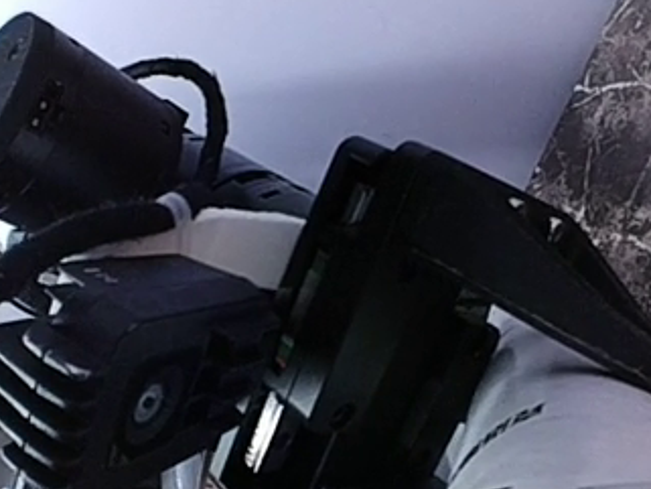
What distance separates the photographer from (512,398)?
14.5cm

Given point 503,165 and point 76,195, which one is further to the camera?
point 503,165

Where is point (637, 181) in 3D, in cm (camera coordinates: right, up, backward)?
(21.0, 4.5, -43.6)

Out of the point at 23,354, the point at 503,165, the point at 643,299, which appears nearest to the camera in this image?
the point at 23,354

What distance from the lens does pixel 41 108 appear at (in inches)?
6.58

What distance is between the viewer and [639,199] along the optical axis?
42.7cm

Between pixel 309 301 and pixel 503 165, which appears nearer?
pixel 309 301

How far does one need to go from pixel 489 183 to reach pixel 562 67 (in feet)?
1.77

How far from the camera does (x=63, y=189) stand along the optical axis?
0.587 feet

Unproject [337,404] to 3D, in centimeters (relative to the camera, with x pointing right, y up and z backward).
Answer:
(0.3, -3.9, -16.7)

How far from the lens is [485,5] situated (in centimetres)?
61.2

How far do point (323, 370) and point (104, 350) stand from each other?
0.07 m

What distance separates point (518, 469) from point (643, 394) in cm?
4.3

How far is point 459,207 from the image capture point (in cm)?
14.7

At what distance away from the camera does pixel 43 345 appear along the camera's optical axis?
9.8 centimetres

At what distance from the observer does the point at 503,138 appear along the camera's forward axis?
2.166 ft

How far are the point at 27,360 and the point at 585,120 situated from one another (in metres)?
0.53

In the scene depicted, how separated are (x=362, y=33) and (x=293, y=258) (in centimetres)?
49.6

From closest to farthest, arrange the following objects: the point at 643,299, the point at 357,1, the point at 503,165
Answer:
the point at 643,299 < the point at 357,1 < the point at 503,165

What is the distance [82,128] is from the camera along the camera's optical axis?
0.580 feet

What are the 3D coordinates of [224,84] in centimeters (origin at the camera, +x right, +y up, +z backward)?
(-9.6, 14.9, -63.6)

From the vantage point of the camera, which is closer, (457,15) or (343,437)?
(343,437)

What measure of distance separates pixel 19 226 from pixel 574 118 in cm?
50.0
